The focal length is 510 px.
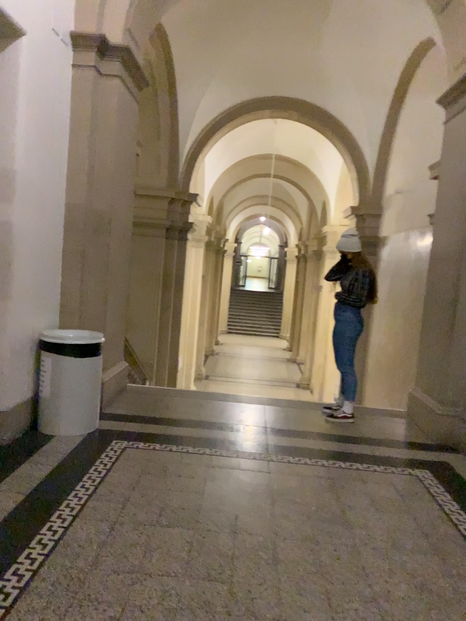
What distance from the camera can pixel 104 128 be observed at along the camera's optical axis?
4.30 metres

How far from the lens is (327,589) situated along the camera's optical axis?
2150 millimetres

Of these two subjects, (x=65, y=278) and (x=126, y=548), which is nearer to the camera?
(x=126, y=548)

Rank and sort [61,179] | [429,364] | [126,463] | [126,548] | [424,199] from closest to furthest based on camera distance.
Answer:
[126,548], [126,463], [61,179], [429,364], [424,199]

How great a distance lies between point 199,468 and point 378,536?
118 centimetres

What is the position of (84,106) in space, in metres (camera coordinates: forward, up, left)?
(4.13, 1.59, 1.18)

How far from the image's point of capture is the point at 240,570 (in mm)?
2238

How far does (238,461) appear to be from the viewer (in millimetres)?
3469

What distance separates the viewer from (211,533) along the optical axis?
2.51 m

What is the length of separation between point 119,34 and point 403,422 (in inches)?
165

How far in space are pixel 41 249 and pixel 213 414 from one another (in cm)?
197

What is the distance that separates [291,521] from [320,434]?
155 centimetres

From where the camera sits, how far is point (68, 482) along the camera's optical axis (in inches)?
116

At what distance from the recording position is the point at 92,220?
14.0ft

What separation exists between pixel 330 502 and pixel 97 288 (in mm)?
2566

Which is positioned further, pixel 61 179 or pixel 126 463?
pixel 61 179

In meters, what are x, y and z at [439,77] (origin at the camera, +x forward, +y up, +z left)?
(4.74, 2.09, -1.91)

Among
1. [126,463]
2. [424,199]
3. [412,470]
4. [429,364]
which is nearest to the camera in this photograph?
[126,463]

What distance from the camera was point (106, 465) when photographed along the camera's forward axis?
3.22 meters

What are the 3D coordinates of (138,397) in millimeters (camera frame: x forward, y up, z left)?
(4746, -871, 867)

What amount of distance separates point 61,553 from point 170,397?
2.61 m

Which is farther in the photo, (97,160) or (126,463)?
(97,160)

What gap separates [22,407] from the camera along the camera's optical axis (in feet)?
12.2
